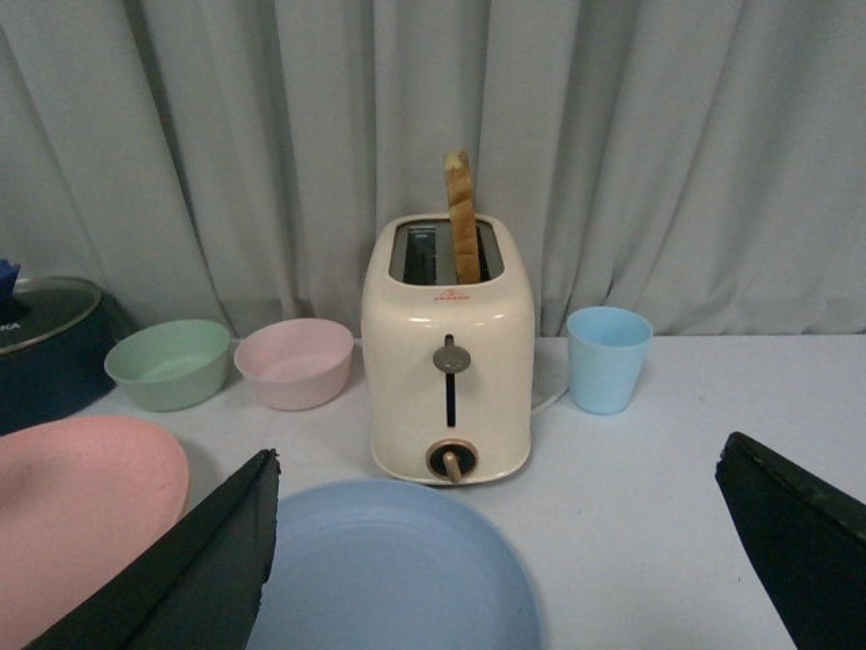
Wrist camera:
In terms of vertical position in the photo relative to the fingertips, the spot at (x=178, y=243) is further up.
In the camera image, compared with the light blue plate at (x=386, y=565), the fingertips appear higher.
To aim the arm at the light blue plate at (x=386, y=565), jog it 4 cm to the left and 26 cm down.
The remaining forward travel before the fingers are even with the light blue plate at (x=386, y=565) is 17 cm.
